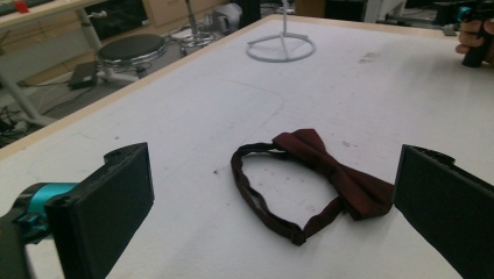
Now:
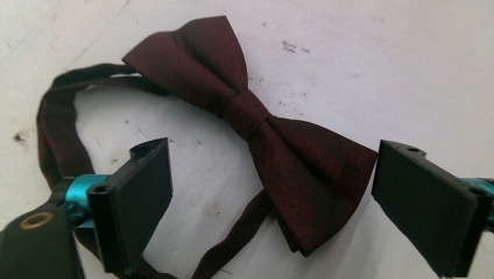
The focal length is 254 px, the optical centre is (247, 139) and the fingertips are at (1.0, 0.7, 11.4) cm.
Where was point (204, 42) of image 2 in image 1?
[306, 136]
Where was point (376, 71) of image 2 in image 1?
[396, 156]
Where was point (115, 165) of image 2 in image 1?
[261, 186]
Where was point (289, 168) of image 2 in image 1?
[351, 183]
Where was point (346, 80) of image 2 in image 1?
[378, 159]
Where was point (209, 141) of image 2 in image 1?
[307, 180]
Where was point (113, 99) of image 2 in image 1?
[259, 160]
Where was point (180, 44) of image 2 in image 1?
[295, 136]
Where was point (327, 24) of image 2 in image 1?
[366, 135]
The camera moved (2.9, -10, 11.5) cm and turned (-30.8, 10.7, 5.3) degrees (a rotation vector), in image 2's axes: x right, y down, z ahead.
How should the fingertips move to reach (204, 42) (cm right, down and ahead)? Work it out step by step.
In image 1: (306, 136)
Lens distortion: small
With the camera's turn undone = (306, 136) rotated by (30.8, -10.7, -5.3) degrees = (255, -19)
Parallax in y = -19 - 42 = -61 px
Pixels from centre = -19 - 139 = -158 px
Depth = (focal length * move down - pixels from centre * move ahead) / parallax = (254 * (-10) - (-158) * 11.5) / (-61) = (-2540 - (-1817)) / (-61) = -723 / (-61) = 11.9 cm
Right of the camera = (x - centre x) * depth / focal length = (204 - 247) * 11.9 / 254 = -2.0 cm
Down from the camera = (y - centre y) * depth / focal length = (42 - 139) * 11.9 / 254 = -4.5 cm
From the fingertips = (right, down, depth) - fingertips = (-2.0, -4.5, 11.9) - (1.0, 0.7, 11.4) = (-3.0, -5.2, 0.5) cm
Between the fingers? no
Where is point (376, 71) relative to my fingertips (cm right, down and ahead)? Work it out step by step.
In image 1: (396, 156)
Lens distortion: small
With the camera's turn undone = (396, 156) rotated by (30.8, -10.7, -5.3) degrees = (346, 2)
Parallax in y = 2 - 71 = -69 px
Pixels from centre = 2 - 139 = -137 px
Depth = (focal length * move down - pixels from centre * move ahead) / parallax = (254 * (-10) - (-137) * 11.5) / (-69) = (-2540 - (-1575.5)) / (-69) = -964.5 / (-69) = 14.0 cm
Right of the camera ≈ 7.3 cm
Down from the camera ≈ -3.8 cm
From the fingertips = (right, down, depth) - fingertips = (7.3, -3.8, 14.0) - (1.0, 0.7, 11.4) = (6.3, -4.5, 2.6) cm
Between the fingers? no
